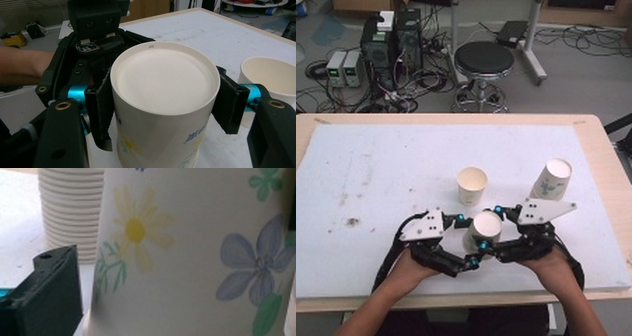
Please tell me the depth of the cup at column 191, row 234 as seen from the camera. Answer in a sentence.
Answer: The camera is separated from the cup at column 191, row 234 by 2.5 inches.
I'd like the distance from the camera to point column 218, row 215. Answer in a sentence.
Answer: The depth of point column 218, row 215 is 2.5 inches.
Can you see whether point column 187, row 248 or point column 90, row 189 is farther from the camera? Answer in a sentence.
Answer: Of point column 187, row 248 and point column 90, row 189, the more distant from the viewpoint is point column 90, row 189.
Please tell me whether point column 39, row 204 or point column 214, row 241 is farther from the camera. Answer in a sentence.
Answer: Of point column 39, row 204 and point column 214, row 241, the more remote from the camera is point column 39, row 204.
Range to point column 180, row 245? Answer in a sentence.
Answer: Seen from the camera, point column 180, row 245 lies at a depth of 2.5 inches.
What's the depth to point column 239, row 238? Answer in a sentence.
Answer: The distance between the lens and point column 239, row 238 is 2.4 inches.
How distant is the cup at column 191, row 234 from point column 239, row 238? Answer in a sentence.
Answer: The direct distance between point column 239, row 238 and the cup at column 191, row 234 works out to 0.4 inches.
